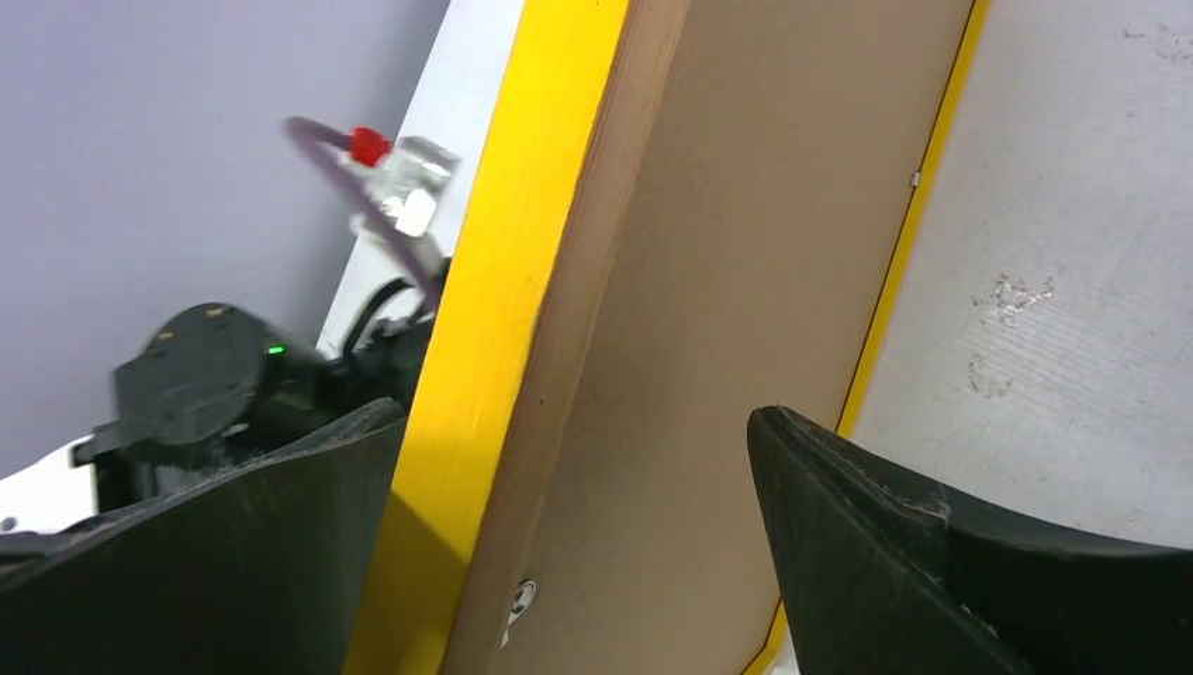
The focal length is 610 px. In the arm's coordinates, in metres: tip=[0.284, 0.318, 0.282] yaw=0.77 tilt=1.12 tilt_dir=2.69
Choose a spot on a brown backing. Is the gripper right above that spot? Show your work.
Brown backing: at (805, 78)
Spot straight below the gripper: (842, 415)
Gap right in the picture ≈ 0.046 m (measured in the arm's xy plane; from this camera angle, the point appears left of the landing spot)
Gap up in the picture ≈ 0.095 m
Picture right, in the arm's axes = (cos(yaw), sin(yaw)) = (cos(0.77), sin(0.77)) = (0.718, 0.696)
Picture up, in the arm's axes = (-sin(yaw), cos(yaw)) = (-0.696, 0.718)
Move = gap right · picture right + gap up · picture up = 0.046 · (0.718, 0.696) + 0.095 · (-0.696, 0.718) = (-0.033, 0.100) m
Goal = tip + move = (0.284, 0.318) + (-0.033, 0.100) = (0.251, 0.418) m
Distance to move = √((-0.033)² + 0.100²) = 0.105 m
Lined up (within 0.02 m)? 0.105 ≥ 0.02, so no
